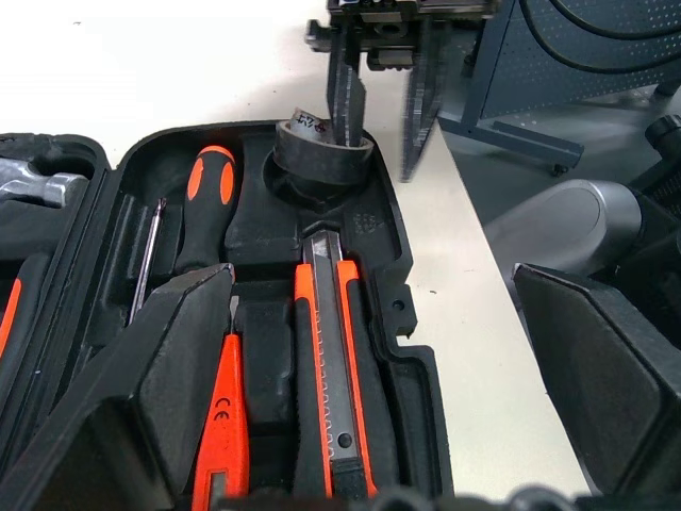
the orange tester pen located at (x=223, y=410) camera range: 6.0 inches.
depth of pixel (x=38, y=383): 6.0 inches.
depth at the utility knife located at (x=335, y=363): 6.4 inches.
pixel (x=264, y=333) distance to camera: 6.7 inches.
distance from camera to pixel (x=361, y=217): 8.1 inches.
